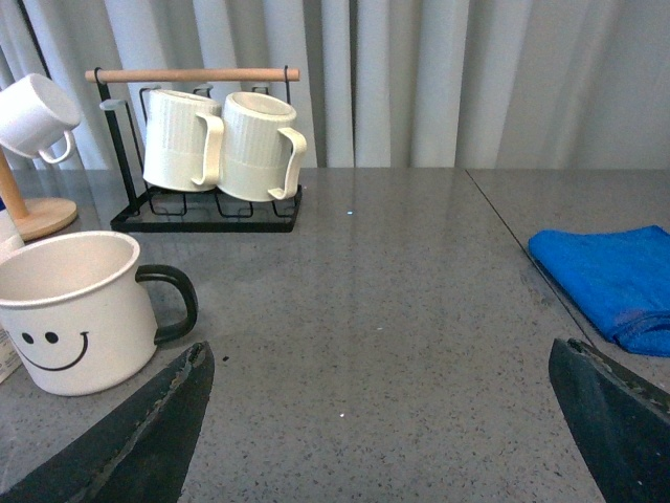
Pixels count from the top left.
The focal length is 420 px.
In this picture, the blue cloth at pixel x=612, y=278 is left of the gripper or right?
Right.

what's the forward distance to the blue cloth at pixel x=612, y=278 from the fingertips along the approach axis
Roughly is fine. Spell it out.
Twenty-four centimetres.

